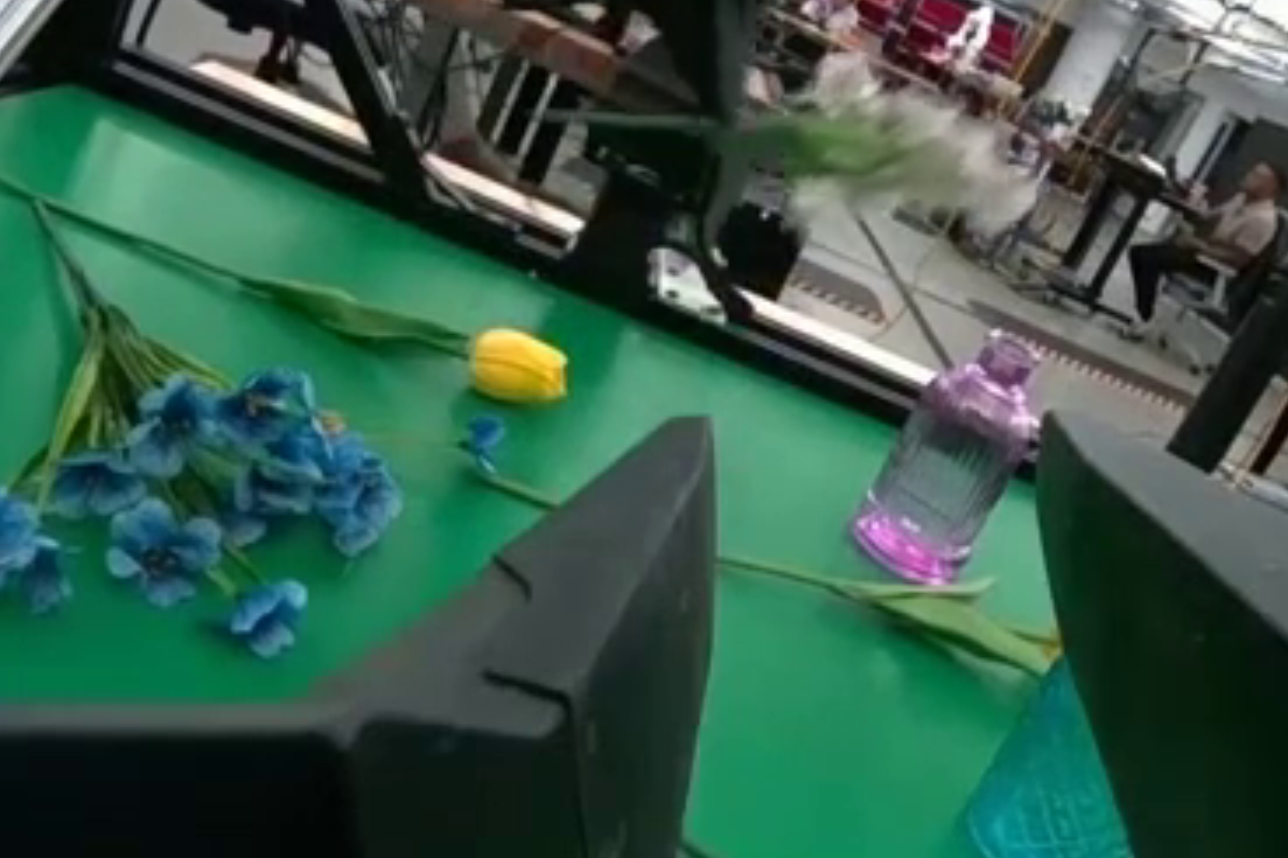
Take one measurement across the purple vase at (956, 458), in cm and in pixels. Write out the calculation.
Real span: about 5.8 cm
Opposite edges: (905, 430), (1007, 486)
Span in pixels = sqrt((1007 - 905)^2 + (486 - 430)^2) = 116 px
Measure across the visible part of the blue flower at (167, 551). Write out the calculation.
Real span: about 3.0 cm
Opposite edges: (115, 517), (200, 573)
Span in pixels = sqrt((200 - 115)^2 + (573 - 517)^2) = 102 px
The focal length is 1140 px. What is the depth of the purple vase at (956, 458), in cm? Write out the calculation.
Depth = focal length * real span / span in pixels = 1140 * 5.8 / 116 = 57.0 cm
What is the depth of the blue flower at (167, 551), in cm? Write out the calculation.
Depth = focal length * real span / span in pixels = 1140 * 3.0 / 102 = 33.5 cm
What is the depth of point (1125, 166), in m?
5.262
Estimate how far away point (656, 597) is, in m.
0.078
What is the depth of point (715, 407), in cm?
69.0
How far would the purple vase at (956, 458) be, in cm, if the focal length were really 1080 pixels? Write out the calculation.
Depth = focal length * real span / span in pixels = 1080 * 5.8 / 116 = 54.0 cm
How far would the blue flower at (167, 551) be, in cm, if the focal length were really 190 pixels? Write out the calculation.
Depth = focal length * real span / span in pixels = 190 * 3.0 / 102 = 5.6 cm
